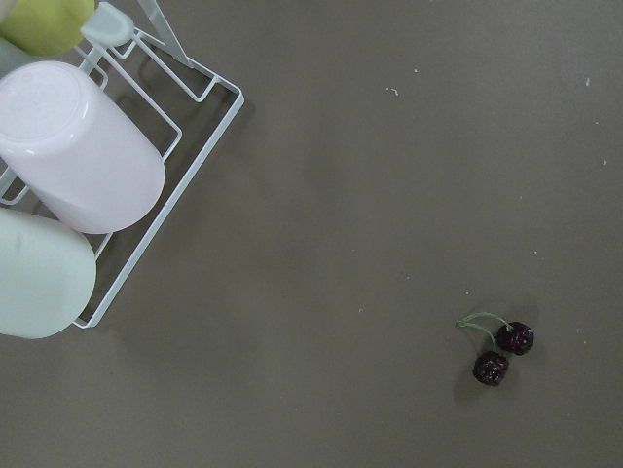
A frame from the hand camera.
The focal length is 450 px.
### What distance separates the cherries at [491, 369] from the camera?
Looks like 13.3 in.

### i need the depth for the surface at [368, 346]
I'd estimate 14.1 in.

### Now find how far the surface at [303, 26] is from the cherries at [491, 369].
About 12.6 in apart.

